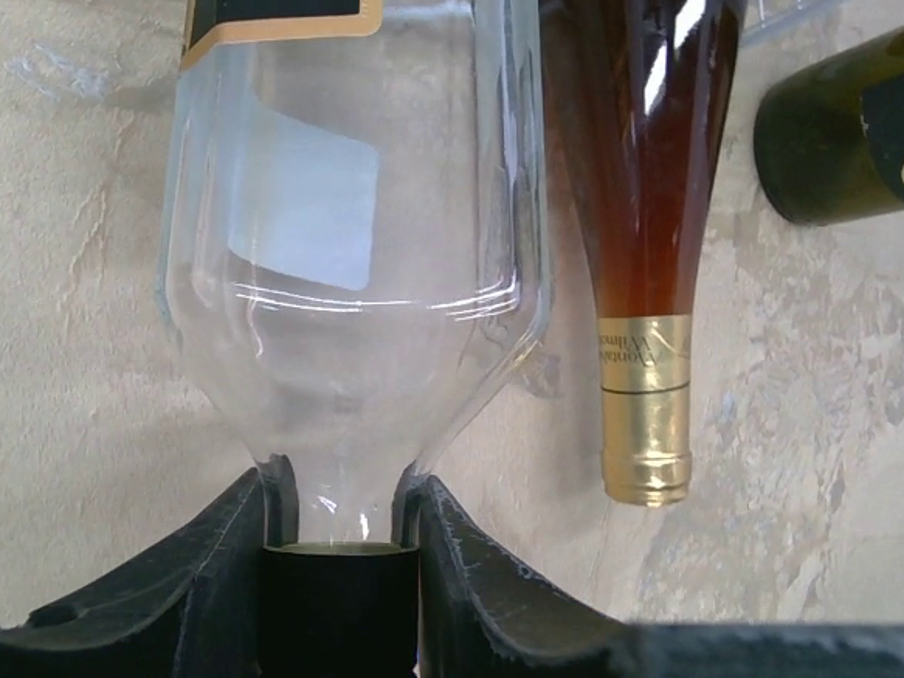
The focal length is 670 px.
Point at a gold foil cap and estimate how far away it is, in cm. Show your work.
Pixel: (642, 342)
Edge pixels: (644, 317), (646, 505)
Apparent size = sqrt((646 - 644)**2 + (505 - 317)**2) = 188 px
Actual size ~ 6.2 cm
Depth = focal length * actual size / apparent size = 670 * 6.2 / 188 = 22.1 cm
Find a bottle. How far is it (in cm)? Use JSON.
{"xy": [893, 124], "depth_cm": 25.9}
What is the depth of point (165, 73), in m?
0.190
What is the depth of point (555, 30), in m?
0.216
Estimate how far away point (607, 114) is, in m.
0.207
